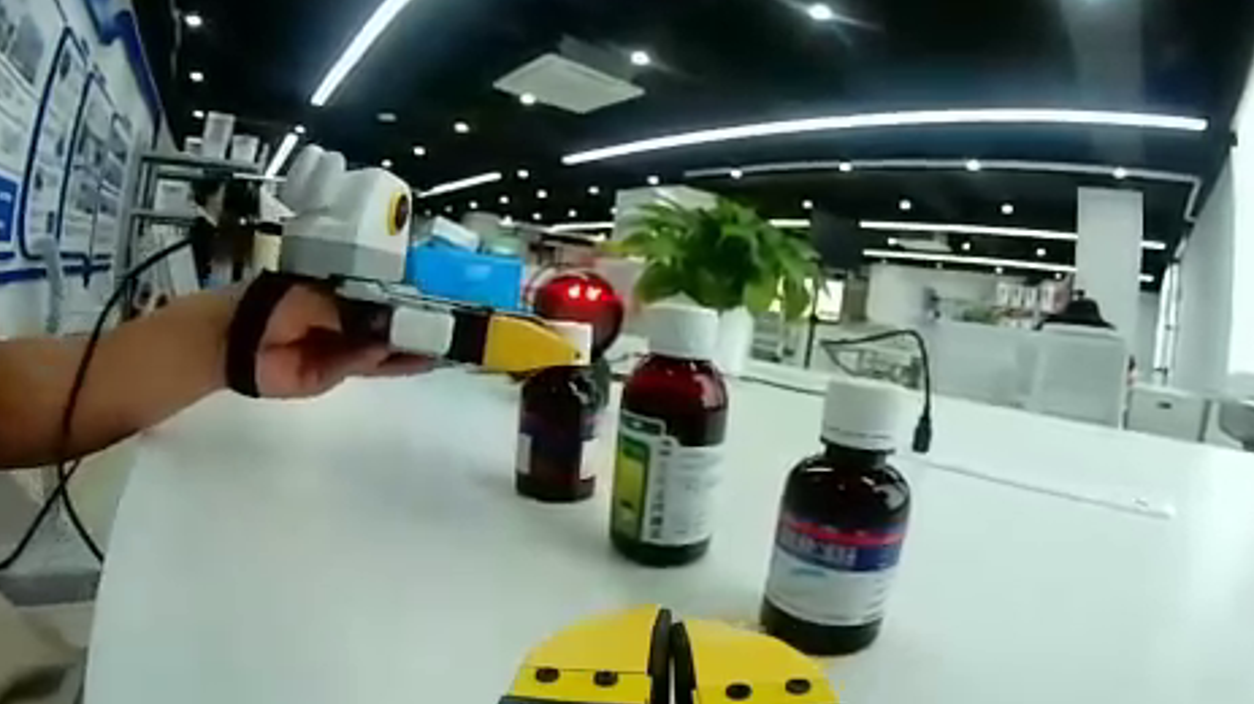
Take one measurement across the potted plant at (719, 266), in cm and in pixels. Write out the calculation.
Real size ≈ 28.3 cm
Edges: (651, 207), (770, 310)
Apparent size = √((770 − 651)² + (310 − 207)²) = 157 px
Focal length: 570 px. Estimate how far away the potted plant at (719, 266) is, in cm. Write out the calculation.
Depth = focal length × real size / apparent size = 570 × 28.3 / 157 = 102.7 cm
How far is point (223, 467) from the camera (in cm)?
25.6
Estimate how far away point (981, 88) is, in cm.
333.9
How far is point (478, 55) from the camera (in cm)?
388.9
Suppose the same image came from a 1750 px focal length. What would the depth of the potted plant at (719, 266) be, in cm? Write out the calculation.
Depth = focal length × real size / apparent size = 1750 × 28.3 / 157 = 315.4 cm
